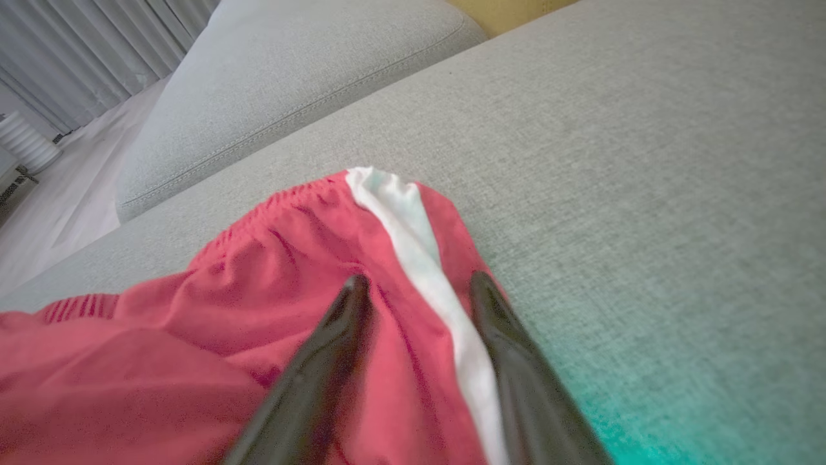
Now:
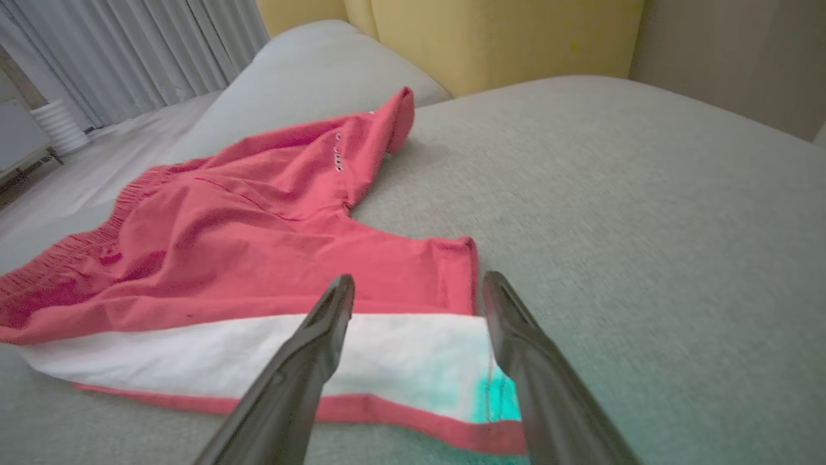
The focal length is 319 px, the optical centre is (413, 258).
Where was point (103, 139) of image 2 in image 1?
[73, 146]
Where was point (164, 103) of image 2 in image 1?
[127, 94]
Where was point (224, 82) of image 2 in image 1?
[183, 55]
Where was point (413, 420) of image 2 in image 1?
out of view
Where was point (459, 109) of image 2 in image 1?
[565, 42]
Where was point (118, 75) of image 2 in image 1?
[71, 72]
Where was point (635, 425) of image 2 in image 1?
out of view
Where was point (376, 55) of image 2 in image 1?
out of view
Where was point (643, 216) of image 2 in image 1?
out of view
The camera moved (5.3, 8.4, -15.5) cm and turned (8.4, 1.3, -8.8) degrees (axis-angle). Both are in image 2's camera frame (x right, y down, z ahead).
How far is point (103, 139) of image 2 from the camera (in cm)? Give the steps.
In image 1: (73, 146)
Lens distortion: too large to triangulate
Depth by eye ≈ 252.0 cm
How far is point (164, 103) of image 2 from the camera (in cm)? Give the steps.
In image 1: (127, 94)
Lens distortion: too large to triangulate
Depth by eye ≈ 302.5 cm
